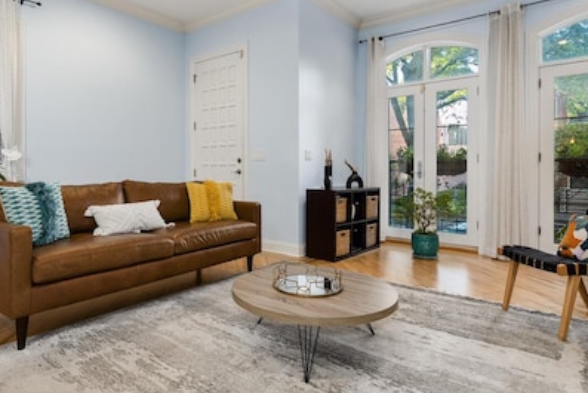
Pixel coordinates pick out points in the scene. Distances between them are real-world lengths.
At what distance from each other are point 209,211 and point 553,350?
8.53ft

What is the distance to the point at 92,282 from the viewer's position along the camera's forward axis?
228 centimetres

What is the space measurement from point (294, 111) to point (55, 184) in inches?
101

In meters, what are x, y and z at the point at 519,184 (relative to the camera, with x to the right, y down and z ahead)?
(2.40, -0.16, 4.42)

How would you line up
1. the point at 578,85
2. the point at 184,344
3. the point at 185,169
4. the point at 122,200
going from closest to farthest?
the point at 184,344 → the point at 122,200 → the point at 578,85 → the point at 185,169

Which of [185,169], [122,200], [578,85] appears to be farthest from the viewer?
[185,169]

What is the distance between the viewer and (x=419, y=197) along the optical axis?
471 centimetres

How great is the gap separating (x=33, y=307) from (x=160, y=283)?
1.28 metres

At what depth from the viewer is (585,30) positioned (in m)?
4.27

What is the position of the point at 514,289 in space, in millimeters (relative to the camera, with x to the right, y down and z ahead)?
(1759, 736, 3376)

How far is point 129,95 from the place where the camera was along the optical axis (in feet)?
15.0

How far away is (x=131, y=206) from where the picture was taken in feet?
9.79

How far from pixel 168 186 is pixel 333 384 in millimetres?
2415

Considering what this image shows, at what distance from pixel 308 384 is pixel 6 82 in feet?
12.4

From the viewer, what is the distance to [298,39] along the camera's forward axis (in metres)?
4.21

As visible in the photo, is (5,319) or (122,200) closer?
(5,319)

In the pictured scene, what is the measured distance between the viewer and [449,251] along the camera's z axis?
4.94 m

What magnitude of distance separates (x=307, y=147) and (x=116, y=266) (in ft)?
8.68

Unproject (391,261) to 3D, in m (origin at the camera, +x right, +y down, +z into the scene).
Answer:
(1.02, 0.68, 4.33)

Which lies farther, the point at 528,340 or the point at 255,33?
the point at 255,33

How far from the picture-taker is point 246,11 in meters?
4.63

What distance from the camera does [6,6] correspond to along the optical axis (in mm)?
3330

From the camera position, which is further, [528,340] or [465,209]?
[465,209]
